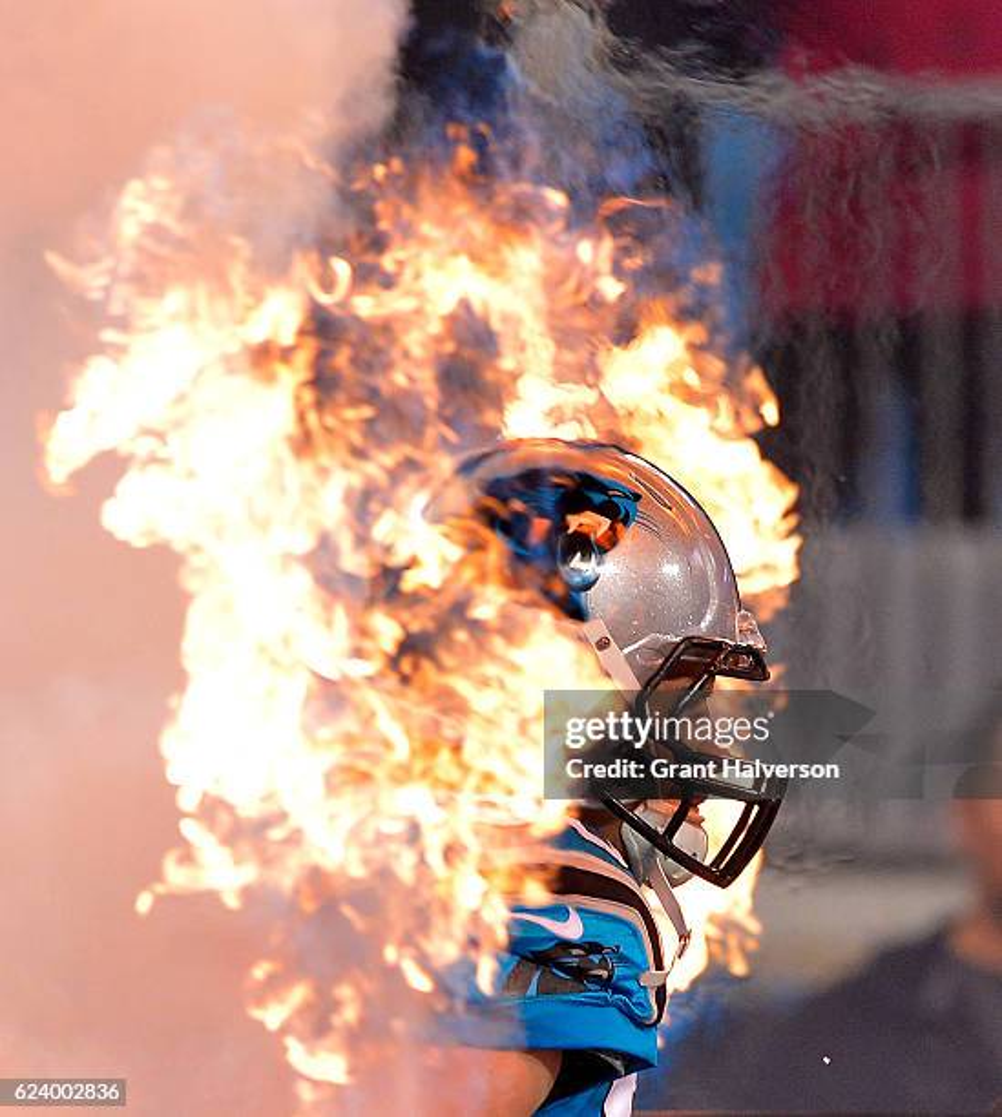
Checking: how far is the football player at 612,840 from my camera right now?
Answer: 182.4 centimeters.
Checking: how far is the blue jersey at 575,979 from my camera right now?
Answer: 171.0 centimeters.
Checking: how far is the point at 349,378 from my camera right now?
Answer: 226.2 centimeters.
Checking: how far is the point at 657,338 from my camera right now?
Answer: 240.2 centimeters.
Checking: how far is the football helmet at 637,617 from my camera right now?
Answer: 180.5 centimeters.
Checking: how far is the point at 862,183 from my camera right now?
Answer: 245.9 centimeters.
